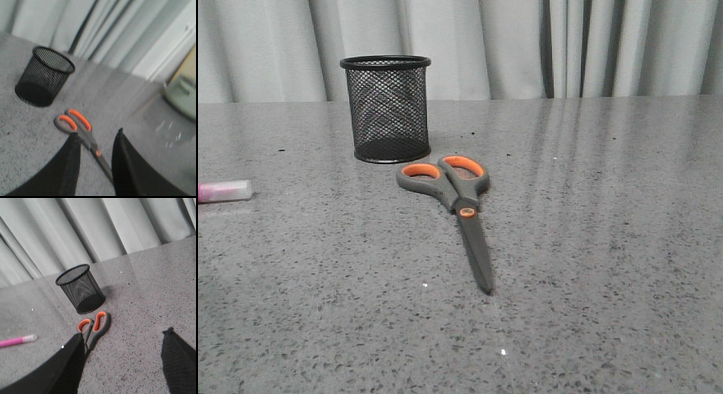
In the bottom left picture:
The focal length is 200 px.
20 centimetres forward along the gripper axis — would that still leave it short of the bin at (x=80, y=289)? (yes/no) yes
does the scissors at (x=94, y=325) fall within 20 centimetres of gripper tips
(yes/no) no
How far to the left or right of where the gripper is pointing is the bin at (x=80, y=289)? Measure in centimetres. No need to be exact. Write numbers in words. ten centimetres left
